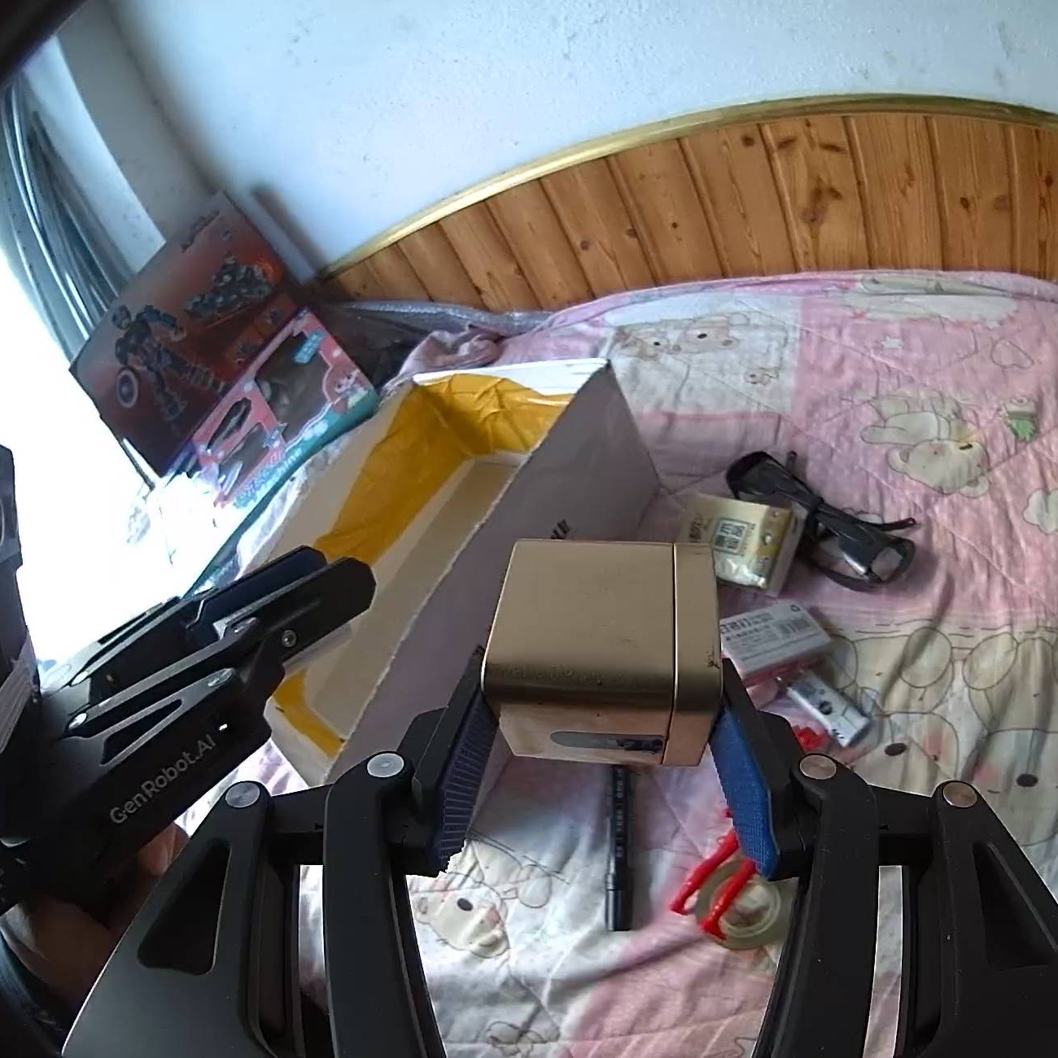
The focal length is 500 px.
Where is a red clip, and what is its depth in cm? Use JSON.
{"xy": [732, 895], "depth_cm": 18.1}
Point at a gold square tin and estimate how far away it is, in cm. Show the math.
Pixel: (603, 642)
Opposite edges: (486, 649), (721, 656)
Size in the image = √((721 - 486)² + (656 - 649)²) = 235 px
True size ≈ 4.9 cm
Distance = focal length · true size / size in the image = 500 · 4.9 / 235 = 10.4 cm
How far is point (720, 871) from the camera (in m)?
0.201
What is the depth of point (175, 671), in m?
0.089
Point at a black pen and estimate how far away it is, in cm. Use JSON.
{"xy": [620, 847], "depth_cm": 22.9}
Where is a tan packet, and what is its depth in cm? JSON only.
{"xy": [737, 534], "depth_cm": 30.1}
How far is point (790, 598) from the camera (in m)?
0.294
